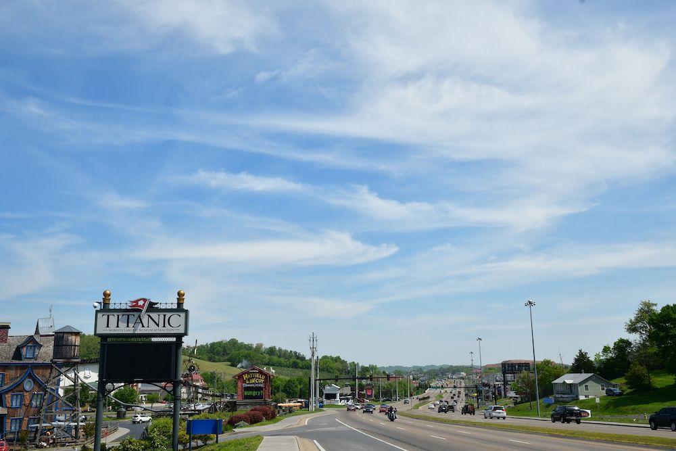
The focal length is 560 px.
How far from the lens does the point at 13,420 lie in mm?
59125

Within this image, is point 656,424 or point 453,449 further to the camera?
point 656,424

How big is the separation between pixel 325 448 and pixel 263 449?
3480mm

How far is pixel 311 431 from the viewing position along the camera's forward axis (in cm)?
4809

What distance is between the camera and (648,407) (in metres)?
72.2

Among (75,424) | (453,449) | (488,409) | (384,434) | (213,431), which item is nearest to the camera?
(453,449)

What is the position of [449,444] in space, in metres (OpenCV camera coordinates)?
(5.85, 11.52, 29.61)

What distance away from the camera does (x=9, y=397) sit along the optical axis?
196 ft

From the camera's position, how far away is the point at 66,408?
6194 centimetres

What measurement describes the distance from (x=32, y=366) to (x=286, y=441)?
43627mm

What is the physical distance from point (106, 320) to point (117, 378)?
2.99 meters

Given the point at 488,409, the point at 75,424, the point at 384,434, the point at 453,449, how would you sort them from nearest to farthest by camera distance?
the point at 453,449
the point at 384,434
the point at 75,424
the point at 488,409

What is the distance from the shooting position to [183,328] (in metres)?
28.5

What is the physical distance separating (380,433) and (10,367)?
148 feet

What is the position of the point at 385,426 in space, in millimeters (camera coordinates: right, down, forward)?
(4349, 18320, 51375)

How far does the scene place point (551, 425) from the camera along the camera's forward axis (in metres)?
47.7

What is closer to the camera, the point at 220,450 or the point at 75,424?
the point at 220,450

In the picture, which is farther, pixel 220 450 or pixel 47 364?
pixel 47 364

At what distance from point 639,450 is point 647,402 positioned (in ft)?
204

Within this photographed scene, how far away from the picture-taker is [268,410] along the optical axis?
245ft

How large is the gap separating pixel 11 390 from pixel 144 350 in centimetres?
4171

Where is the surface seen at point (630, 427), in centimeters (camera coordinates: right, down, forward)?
(2311, 1598, 4450)

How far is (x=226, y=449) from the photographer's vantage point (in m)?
29.6
